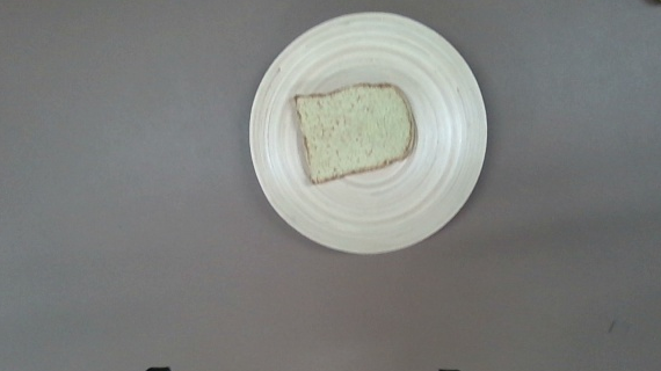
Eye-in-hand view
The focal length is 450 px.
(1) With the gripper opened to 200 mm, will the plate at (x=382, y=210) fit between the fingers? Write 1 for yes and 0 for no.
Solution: 0
